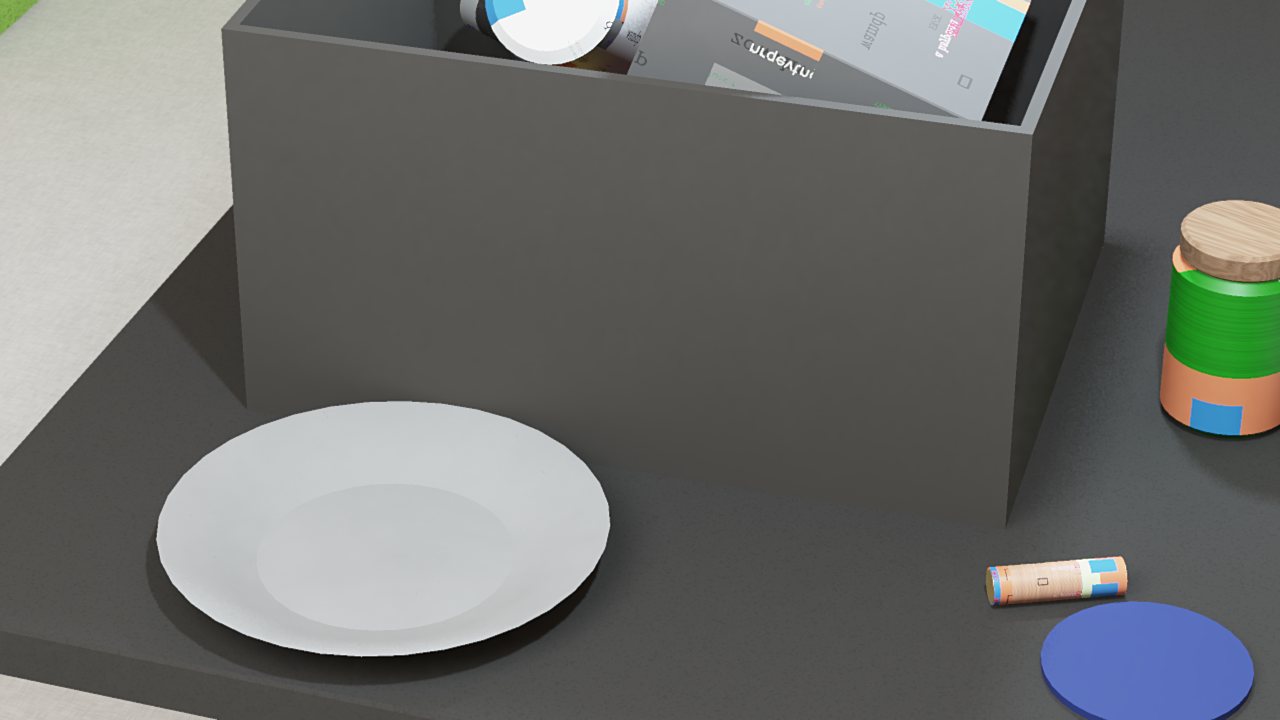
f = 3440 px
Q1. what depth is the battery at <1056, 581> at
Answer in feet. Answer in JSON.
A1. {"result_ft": 5.4}

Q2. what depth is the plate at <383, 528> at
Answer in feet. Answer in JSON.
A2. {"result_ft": 5.5}

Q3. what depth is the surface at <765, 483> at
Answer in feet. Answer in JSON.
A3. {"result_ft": 5.7}

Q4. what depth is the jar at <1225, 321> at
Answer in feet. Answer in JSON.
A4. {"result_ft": 5.7}

